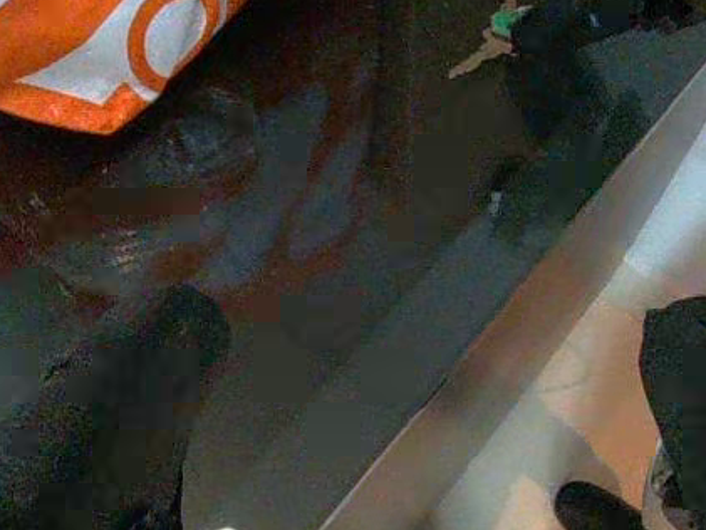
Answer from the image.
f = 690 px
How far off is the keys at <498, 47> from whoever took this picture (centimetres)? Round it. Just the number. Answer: 35
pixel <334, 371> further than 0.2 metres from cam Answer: Yes.
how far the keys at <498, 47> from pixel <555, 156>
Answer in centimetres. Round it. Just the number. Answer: 7
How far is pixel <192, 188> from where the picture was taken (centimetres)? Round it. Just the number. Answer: 32
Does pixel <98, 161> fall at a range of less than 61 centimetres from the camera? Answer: Yes.
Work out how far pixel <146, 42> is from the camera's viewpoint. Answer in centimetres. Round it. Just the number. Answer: 31
